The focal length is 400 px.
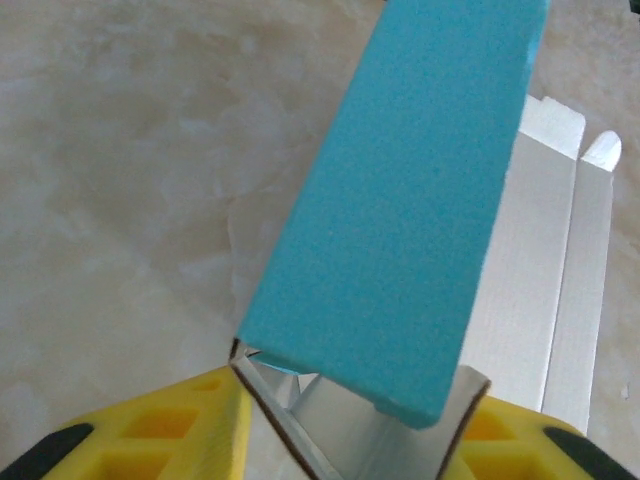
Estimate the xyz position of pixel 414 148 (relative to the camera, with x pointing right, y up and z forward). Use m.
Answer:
(0.018, 0.017, 0.069)

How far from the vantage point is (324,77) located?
10.60 inches

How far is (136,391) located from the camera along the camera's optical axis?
0.162 m

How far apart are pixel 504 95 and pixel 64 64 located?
23.8 centimetres

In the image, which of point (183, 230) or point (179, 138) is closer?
point (183, 230)

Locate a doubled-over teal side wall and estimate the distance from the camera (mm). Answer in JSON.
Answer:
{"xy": [400, 231], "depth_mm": 61}

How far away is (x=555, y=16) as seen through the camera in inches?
15.67

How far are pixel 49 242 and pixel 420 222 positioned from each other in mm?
179

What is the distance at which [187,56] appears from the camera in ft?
0.799

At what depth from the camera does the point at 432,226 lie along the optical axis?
0.061m

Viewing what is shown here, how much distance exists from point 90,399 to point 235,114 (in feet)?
0.545

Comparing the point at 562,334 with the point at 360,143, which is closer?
the point at 360,143

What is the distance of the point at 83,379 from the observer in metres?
0.159

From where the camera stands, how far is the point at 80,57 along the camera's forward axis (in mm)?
222

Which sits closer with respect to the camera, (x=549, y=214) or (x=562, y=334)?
(x=562, y=334)

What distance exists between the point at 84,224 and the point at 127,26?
0.137 m

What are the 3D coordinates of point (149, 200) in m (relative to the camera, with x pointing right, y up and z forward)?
(-0.083, 0.022, 0.198)

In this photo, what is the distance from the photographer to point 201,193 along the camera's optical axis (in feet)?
0.682
